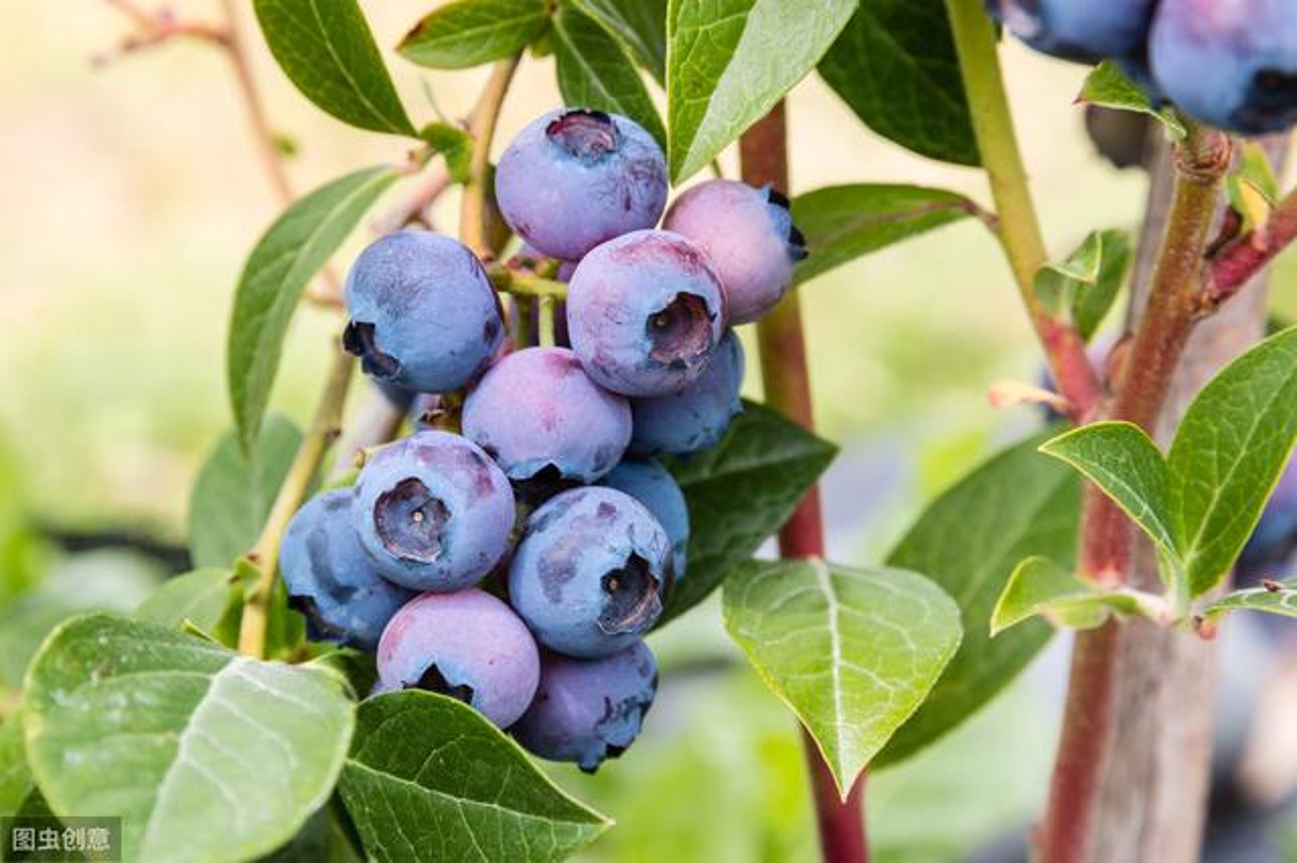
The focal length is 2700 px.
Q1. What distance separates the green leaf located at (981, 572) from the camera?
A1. I'd say 32.9 centimetres.

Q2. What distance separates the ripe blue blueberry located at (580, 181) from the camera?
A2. I'd say 24.4 centimetres.

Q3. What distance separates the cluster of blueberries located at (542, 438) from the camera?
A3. I'd say 24.0 centimetres.

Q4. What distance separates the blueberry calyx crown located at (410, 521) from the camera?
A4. I'd say 23.9 centimetres.

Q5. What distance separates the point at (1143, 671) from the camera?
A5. I'd say 32.3 centimetres.

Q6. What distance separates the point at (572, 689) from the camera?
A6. I'd say 24.8 centimetres.

